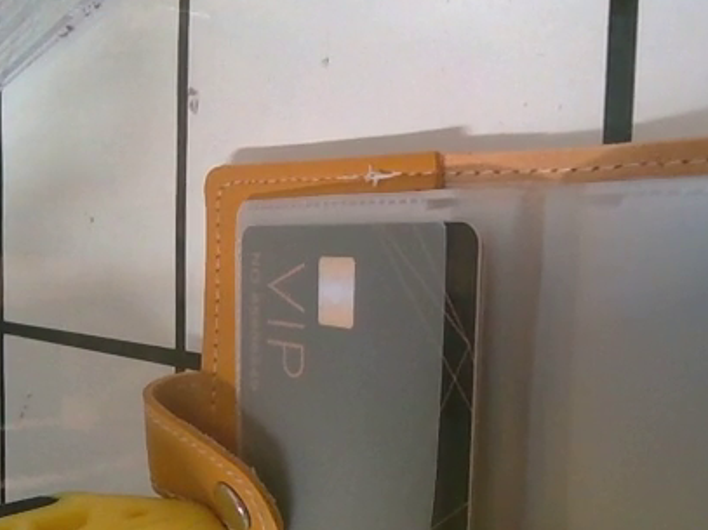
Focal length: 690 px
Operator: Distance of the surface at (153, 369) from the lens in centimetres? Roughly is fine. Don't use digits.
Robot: Sixteen centimetres.
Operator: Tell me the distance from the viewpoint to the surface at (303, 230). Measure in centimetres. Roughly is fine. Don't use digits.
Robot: Twelve centimetres.
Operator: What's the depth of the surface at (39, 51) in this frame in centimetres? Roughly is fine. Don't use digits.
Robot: Twenty centimetres.
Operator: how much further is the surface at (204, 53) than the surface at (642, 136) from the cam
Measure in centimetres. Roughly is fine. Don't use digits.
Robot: Seven centimetres.
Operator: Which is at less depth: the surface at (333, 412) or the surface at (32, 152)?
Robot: The surface at (333, 412).
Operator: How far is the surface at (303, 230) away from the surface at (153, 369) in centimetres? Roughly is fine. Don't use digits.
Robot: Seven centimetres.
